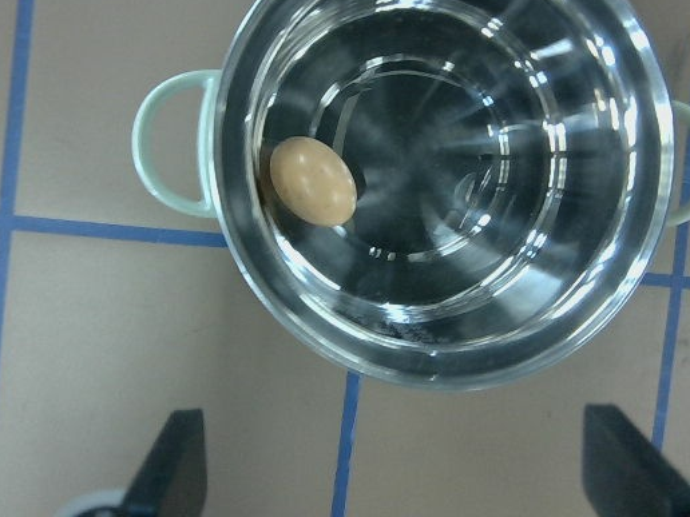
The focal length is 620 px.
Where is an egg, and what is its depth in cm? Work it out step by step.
Location: (312, 179)
Opposite edges: (277, 145), (349, 217)
Size in the image = sqrt((349 - 277)^2 + (217 - 145)^2) = 102 px
Physical size: about 5.8 cm
Distance from the camera = focal length * physical size / size in the image = 620 * 5.8 / 102 = 35.3 cm
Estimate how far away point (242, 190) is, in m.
0.29
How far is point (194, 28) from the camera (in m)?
0.41
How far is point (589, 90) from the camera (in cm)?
35.2
